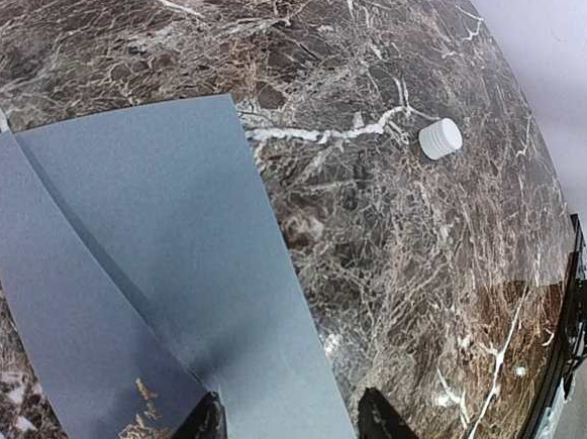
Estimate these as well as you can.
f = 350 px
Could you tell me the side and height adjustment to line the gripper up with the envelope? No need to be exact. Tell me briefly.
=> Move 5 cm left and 2 cm up.
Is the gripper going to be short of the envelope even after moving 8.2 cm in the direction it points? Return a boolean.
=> false
